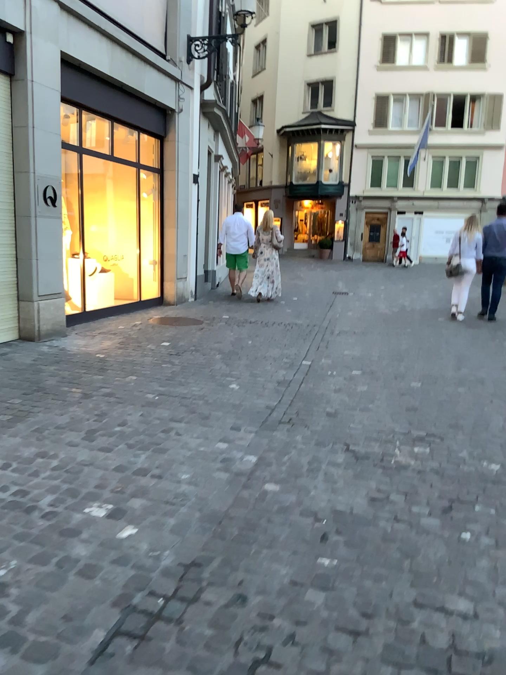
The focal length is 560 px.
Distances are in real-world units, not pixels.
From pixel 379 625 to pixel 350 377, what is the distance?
318cm

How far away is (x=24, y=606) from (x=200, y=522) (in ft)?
2.72

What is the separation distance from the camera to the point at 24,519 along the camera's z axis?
2.50 metres

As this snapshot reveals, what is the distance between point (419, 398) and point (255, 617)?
2.83m

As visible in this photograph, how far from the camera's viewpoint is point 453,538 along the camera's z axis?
2434mm

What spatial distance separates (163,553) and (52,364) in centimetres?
306

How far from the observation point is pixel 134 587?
208 cm

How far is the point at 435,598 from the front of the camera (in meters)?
2.02

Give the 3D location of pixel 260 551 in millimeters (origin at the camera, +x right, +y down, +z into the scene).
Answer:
(37, 919, 2328)

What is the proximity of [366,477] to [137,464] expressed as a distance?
127cm

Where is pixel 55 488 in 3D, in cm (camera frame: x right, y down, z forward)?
(-99, 79, 281)

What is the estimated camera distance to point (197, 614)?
1.95m

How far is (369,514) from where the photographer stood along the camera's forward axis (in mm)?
2631

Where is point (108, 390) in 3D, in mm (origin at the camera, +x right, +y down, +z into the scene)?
(-1128, 471, 4387)

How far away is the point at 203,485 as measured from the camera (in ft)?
9.61

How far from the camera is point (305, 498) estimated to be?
9.16 ft

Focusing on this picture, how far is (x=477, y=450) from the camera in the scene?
340 cm
